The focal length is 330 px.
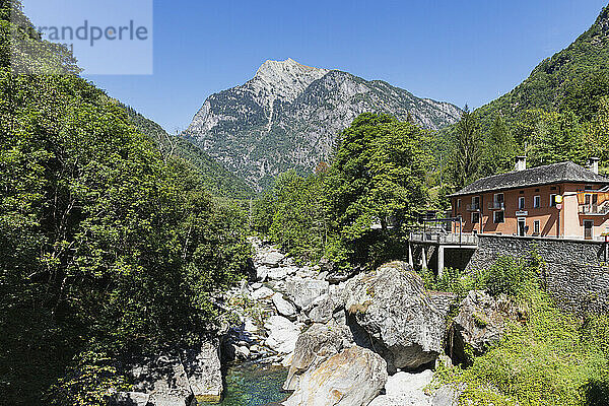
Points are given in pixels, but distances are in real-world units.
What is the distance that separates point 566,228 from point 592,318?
28.1 feet

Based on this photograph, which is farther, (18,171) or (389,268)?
(389,268)

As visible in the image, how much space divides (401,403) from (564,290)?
9.78m

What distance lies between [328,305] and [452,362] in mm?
10125

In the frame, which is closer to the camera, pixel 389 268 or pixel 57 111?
pixel 57 111

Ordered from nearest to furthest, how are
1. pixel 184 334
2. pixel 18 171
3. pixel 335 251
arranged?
pixel 18 171, pixel 184 334, pixel 335 251

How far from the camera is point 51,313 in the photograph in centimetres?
1075

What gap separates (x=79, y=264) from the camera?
1184 centimetres

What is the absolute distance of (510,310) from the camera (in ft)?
53.6

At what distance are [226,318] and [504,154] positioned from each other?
153ft

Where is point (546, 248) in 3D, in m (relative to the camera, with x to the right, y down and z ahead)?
(12.92, 2.41, 17.41)

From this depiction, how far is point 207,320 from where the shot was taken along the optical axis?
18.2 metres

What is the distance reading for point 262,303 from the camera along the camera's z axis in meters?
29.9

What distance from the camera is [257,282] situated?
121 ft

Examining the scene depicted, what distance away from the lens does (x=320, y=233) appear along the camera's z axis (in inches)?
1754

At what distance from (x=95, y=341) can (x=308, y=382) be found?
918 cm

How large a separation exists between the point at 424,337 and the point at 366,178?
15.0m

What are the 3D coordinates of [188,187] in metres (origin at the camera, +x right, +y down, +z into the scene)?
(-9.72, -1.32, 27.28)

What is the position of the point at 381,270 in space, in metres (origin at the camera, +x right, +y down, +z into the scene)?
(4.71, 4.15, 20.05)

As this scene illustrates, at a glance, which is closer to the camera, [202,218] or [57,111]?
[57,111]

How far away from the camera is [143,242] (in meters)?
14.0

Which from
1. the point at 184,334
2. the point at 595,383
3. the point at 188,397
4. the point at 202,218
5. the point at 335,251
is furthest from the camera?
the point at 335,251

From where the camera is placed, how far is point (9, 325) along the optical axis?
30.9ft
